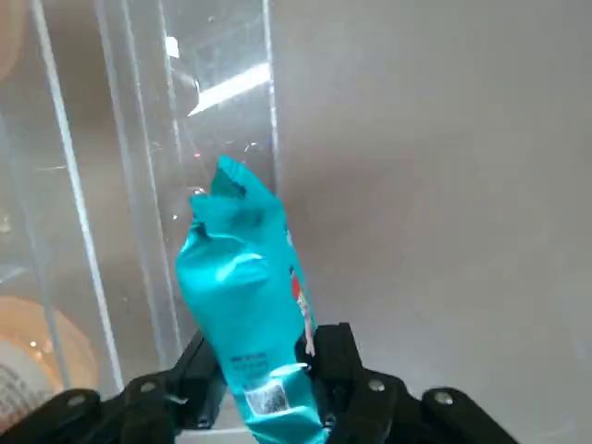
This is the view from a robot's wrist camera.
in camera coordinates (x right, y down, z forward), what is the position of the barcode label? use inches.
(-0.4, 2.1, 4.3)
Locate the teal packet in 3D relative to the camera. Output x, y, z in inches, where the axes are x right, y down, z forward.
(-0.6, 0.5, 3.8)
